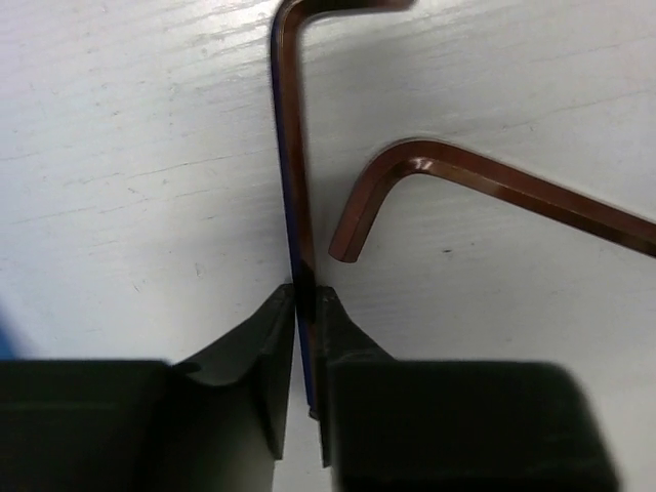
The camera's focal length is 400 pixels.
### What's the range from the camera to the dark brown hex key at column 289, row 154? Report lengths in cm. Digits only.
12.3

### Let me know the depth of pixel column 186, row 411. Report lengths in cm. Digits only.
4.6

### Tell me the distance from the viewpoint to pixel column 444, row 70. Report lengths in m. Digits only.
0.111

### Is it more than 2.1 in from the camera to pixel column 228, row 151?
yes

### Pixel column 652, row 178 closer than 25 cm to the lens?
yes

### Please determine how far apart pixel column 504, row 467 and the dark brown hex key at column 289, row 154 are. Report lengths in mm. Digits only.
107

